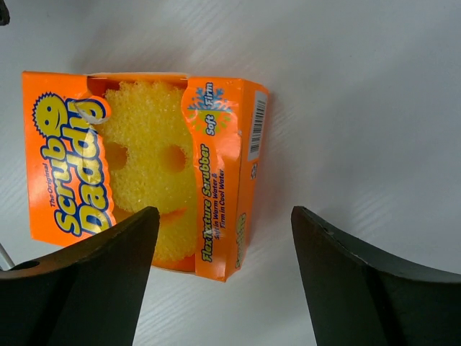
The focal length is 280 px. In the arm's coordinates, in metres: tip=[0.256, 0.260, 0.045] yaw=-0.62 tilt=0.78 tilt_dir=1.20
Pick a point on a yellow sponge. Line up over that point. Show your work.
Yellow sponge: at (146, 136)
Where the gripper would land: (223, 213)
Error right in the picture ≈ -0.040 m
Error up in the picture ≈ 0.040 m
Picture right, in the arm's axes = (cos(yaw), sin(yaw)) = (cos(-0.62), sin(-0.62)) = (0.814, -0.581)
Picture up, in the arm's axes = (-sin(yaw), cos(yaw)) = (0.581, 0.814)
Move = error right × picture right + error up × picture up = -0.040 × (0.814, -0.581) + 0.040 × (0.581, 0.814) = (-0.009, 0.056) m
Target = tip + move = (0.256, 0.260) + (-0.009, 0.056) = (0.247, 0.316) m
Distance to move = √((-0.009)² + 0.056²) = 0.057 m
Lined up before the move (within 0.02 m)? 0.057 ≥ 0.02, so no
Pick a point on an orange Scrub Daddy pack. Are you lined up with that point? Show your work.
Orange Scrub Daddy pack: at (120, 143)
Where the gripper would land: (223, 213)
Error right in the picture ≈ -0.056 m
Error up in the picture ≈ 0.037 m
Picture right, in the arm's axes = (cos(yaw), sin(yaw)) = (cos(-0.62), sin(-0.62)) = (0.814, -0.581)
Picture up, in the arm's axes = (-sin(yaw), cos(yaw)) = (0.581, 0.814)
Move = error right × picture right + error up × picture up = -0.056 × (0.814, -0.581) + 0.037 × (0.581, 0.814) = (-0.024, 0.063) m
Target = tip + move = (0.256, 0.260) + (-0.024, 0.063) = (0.232, 0.323) m
Distance to move = √((-0.024)² + 0.063²) = 0.067 m
Lined up (within 0.02 m)? 0.067 ≥ 0.02, so no
